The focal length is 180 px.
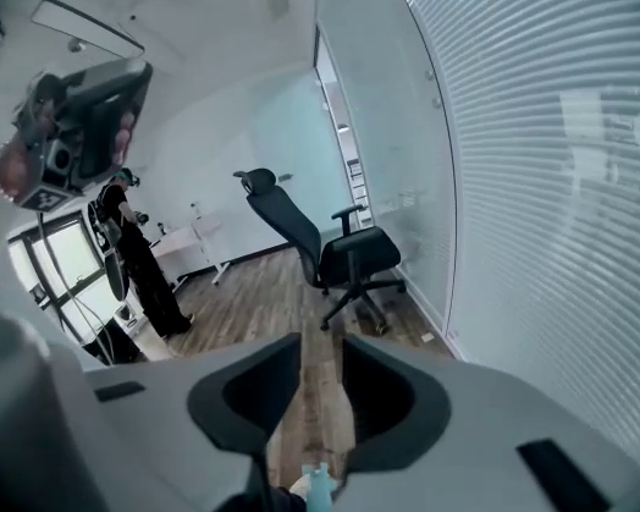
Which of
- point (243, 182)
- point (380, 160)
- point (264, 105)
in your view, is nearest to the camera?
point (243, 182)

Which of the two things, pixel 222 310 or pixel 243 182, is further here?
pixel 222 310

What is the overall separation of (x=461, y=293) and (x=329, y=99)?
2700 millimetres

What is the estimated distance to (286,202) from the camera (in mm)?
1193

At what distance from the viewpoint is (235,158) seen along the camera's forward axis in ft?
7.427

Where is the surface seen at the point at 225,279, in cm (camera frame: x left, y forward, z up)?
(139.1, 253.8, -34.9)

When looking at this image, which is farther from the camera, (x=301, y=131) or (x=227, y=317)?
(x=301, y=131)

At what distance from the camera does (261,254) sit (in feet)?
9.571

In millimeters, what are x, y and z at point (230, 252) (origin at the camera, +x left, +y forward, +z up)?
(1469, 2843, 51)

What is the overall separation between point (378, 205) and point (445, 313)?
0.988m

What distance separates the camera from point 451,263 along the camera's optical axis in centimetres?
69.0

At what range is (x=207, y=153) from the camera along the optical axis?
86.34 inches

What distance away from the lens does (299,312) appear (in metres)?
1.502

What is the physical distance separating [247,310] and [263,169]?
130.4 cm

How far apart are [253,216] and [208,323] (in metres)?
1.602

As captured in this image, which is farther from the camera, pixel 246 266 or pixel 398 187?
pixel 246 266

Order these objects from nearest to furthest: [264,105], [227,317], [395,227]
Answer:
[395,227] → [227,317] → [264,105]

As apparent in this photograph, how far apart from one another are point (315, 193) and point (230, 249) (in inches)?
64.47

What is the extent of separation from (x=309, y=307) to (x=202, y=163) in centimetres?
252.4

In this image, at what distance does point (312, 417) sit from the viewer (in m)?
0.742

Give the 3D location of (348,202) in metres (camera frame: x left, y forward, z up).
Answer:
(-0.423, 2.615, 0.796)

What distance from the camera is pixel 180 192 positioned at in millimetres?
2383

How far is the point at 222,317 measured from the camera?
1708 mm
